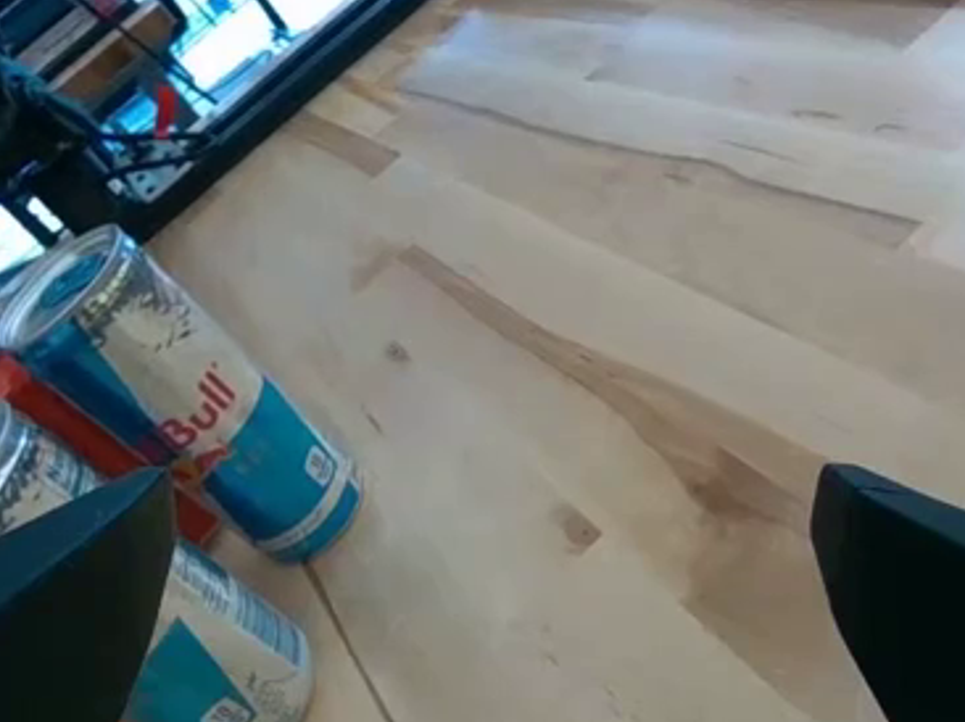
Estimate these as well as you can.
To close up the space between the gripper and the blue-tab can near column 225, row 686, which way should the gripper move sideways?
left
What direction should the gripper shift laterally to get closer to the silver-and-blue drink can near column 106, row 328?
left
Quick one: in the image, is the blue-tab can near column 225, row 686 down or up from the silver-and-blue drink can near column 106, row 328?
down
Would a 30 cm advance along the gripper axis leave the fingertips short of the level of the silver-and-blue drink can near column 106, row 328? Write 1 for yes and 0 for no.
0
